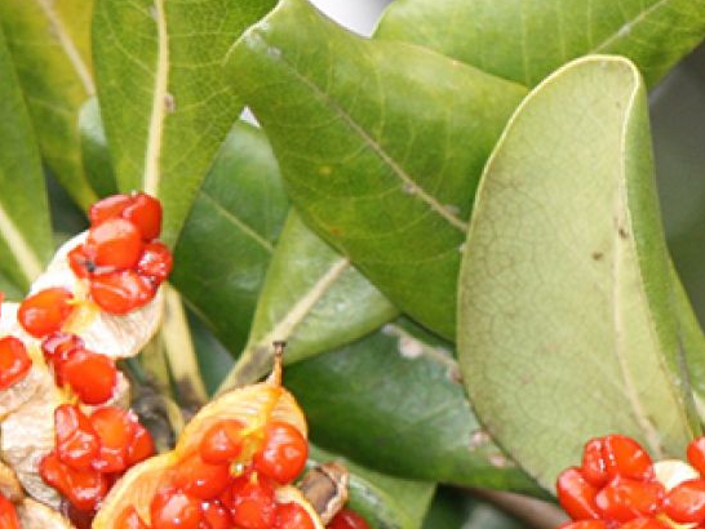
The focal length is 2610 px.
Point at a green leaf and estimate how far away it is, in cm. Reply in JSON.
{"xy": [581, 283], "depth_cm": 24.7}
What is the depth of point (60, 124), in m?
0.280
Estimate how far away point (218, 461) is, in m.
0.234
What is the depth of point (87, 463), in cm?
23.8
